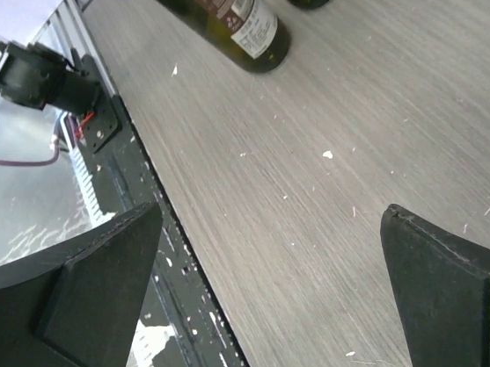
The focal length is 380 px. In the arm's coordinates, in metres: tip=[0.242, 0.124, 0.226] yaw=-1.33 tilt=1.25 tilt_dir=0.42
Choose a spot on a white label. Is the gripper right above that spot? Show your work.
White label: pixel (255, 34)
Going straight down, the gripper lands at: (387, 258)
Gap right in the picture ≈ -0.100 m
Gap up in the picture ≈ 0.226 m
Picture right, in the arm's axes = (cos(yaw), sin(yaw)) = (cos(-1.33), sin(-1.33)) = (0.238, -0.971)
Picture up, in the arm's axes = (-sin(yaw), cos(yaw)) = (0.971, 0.238)
Move = gap right · picture right + gap up · picture up = -0.100 · (0.238, -0.971) + 0.226 · (0.971, 0.238) = (0.196, 0.151) m
Goal = tip + move = (0.242, 0.124) + (0.196, 0.151) = (0.438, 0.275) m
Length of the move = √(0.196² + 0.151²) = 0.247 m
Lined up (within 0.02 m)? 0.247 ≥ 0.02, so no
